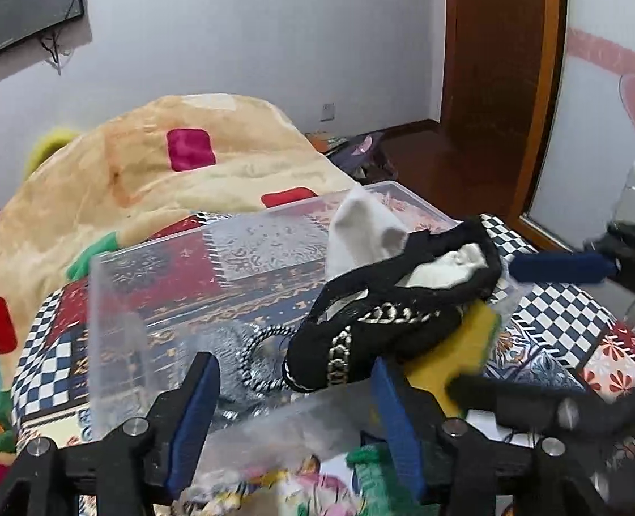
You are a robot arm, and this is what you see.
[request] Depth reading at the surface at (20, 316)?
a) 377 mm
b) 608 mm
[reply] a
[request] From where the camera sits, does the surface at (7, 158) lie nearer than the surface at (171, 471)?
a) No
b) Yes
[reply] a
[request] Give me the direct distance from the surface at (329, 92) to the surface at (7, 158).
a) 1531 mm
b) 906 mm
[reply] a
[request] Using depth, how far is the surface at (521, 269) from the surface at (366, 77)?
a) 874 mm
b) 3903 mm
c) 8250 mm
d) 1847 mm
[reply] d
[request] Tell me if the surface at (366, 77) is farther away than the surface at (521, 269).
a) No
b) Yes
[reply] b
[request] What's the distance from my viewpoint to the surface at (329, 92)?
a) 3513 mm
b) 1649 mm
[reply] b
